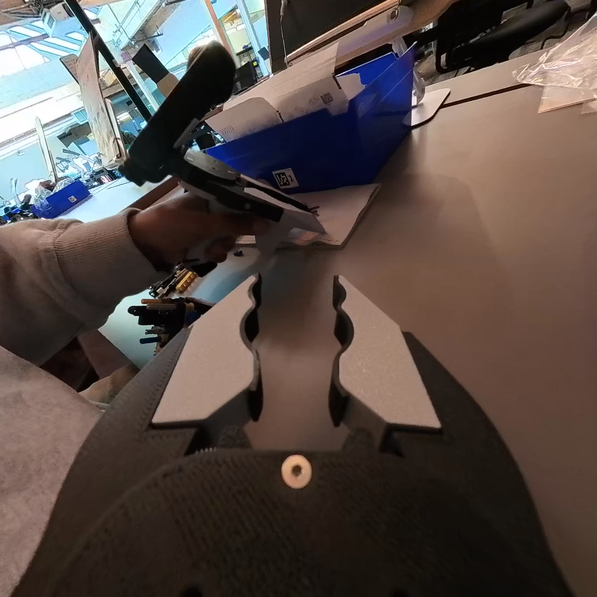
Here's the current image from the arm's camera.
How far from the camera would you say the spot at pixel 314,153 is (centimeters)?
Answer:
approx. 33.1 cm
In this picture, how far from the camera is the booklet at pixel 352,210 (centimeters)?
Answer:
approx. 30.7 cm
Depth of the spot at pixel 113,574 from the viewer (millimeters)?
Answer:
approx. 38 mm
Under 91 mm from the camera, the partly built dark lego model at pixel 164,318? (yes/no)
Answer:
no
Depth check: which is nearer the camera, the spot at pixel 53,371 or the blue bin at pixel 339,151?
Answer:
the blue bin at pixel 339,151
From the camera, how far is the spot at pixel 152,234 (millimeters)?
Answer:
approx. 255 mm
